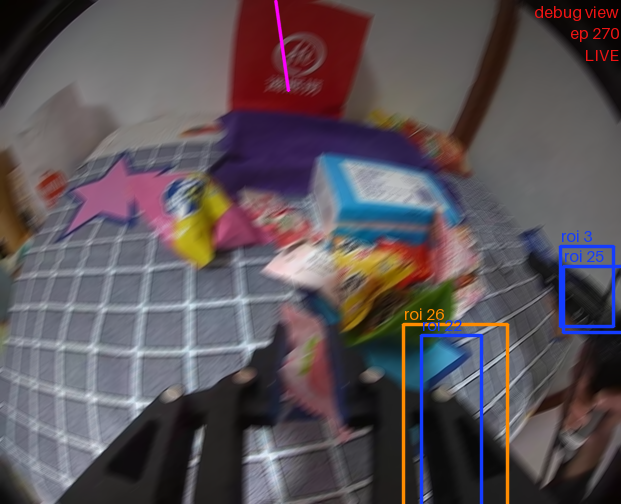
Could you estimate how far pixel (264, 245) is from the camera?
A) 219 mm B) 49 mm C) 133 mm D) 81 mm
A

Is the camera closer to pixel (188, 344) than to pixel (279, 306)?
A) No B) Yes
B

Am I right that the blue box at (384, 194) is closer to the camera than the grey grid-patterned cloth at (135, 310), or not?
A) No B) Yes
A

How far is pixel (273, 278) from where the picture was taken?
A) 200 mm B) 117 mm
A

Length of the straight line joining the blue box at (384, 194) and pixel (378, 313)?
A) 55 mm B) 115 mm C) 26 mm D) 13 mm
B

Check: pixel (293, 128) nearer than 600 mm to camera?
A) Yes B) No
A

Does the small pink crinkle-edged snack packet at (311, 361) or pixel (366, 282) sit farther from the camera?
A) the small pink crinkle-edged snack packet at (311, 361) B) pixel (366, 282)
B

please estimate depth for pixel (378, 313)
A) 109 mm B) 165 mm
B

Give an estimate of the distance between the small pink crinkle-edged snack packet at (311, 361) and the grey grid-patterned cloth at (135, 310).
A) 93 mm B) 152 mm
B

